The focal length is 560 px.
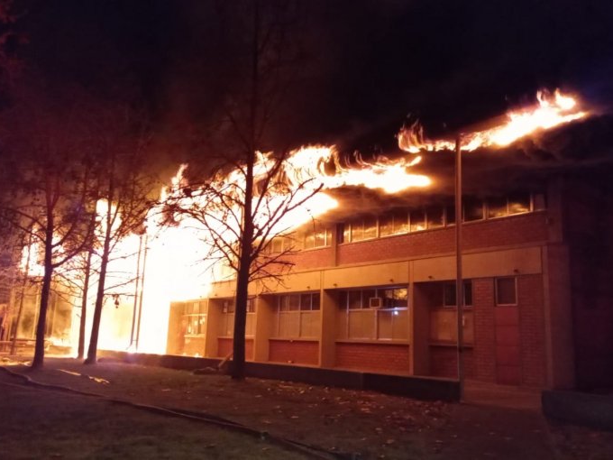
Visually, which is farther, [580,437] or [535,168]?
[535,168]

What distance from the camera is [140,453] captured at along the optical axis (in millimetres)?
6746

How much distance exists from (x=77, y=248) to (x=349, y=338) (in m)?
11.1

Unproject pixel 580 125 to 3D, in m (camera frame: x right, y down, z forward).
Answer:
(5.99, -2.27, 12.21)

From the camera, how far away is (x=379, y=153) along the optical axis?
1648 centimetres

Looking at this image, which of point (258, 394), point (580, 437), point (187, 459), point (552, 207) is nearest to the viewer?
point (187, 459)

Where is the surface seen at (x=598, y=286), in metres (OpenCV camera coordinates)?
(8.58, 1.66, 16.45)

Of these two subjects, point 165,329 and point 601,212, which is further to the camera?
point 165,329

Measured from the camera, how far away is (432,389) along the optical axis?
12.8m

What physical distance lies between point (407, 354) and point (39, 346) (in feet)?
42.4

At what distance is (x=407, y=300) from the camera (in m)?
20.7

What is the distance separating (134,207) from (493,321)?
50.4 feet

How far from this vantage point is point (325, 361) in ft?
76.7

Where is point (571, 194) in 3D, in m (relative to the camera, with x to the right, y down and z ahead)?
(7.62, -1.03, 16.10)

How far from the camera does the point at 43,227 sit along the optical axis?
20.3m

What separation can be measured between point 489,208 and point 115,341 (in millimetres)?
31296

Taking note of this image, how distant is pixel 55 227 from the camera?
20375 mm

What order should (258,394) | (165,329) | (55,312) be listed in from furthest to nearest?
(55,312) → (165,329) → (258,394)

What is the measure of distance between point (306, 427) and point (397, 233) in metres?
13.4

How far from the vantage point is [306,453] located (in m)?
6.96

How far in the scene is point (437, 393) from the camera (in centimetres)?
1270

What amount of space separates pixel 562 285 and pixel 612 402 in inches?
259

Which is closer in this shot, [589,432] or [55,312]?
[589,432]
